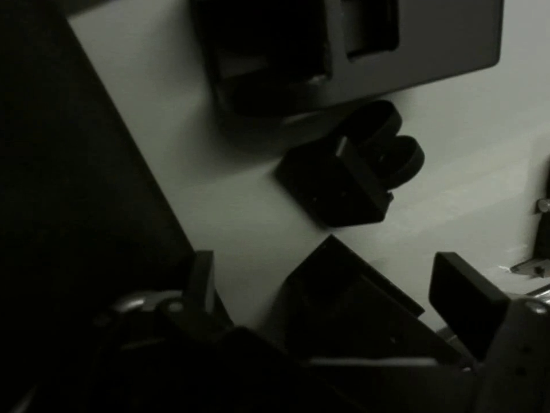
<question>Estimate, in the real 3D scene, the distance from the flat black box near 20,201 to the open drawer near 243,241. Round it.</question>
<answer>9 cm</answer>
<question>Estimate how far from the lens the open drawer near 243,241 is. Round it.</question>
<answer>19 cm</answer>
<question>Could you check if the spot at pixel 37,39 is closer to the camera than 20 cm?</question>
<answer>yes</answer>
